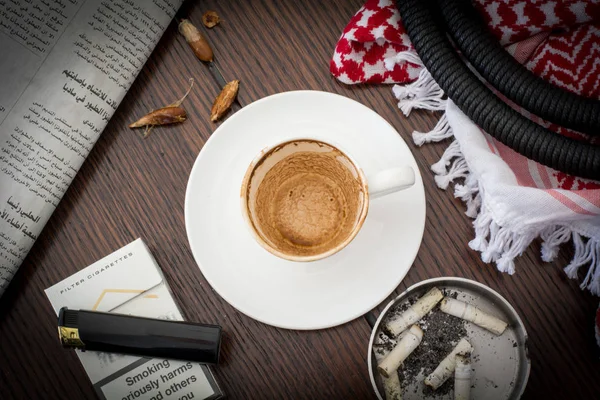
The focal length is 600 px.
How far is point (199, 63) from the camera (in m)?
0.316
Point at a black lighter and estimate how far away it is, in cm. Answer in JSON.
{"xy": [140, 335], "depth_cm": 29.1}
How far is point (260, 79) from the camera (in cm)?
31.5
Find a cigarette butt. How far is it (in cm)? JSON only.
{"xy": [473, 315], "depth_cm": 29.7}
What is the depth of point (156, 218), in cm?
31.3
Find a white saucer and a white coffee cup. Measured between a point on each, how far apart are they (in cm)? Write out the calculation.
White saucer: pixel (295, 279), depth ≈ 29.0 cm
White coffee cup: pixel (312, 197), depth ≈ 30.8 cm
Offset in the image plane ≈ 4.1 cm
Depth offset = 30.8 - 29.0 = 1.8 cm
Total distance = √(offset in the image plane² + depth offset²) = √(4.1² + 1.8²) = 4.5 cm
